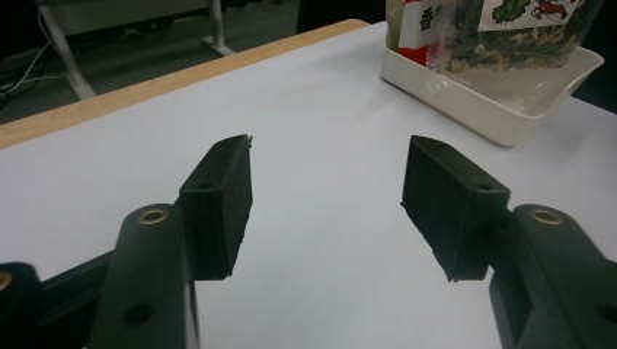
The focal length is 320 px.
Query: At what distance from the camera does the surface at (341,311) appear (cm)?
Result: about 23cm
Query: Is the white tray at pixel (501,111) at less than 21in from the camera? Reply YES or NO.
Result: YES
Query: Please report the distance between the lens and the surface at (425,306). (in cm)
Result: about 24cm
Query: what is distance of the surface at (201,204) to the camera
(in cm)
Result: about 7cm
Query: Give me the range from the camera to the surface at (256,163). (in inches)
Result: about 13in
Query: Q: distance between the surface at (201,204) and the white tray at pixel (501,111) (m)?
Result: about 0.38m
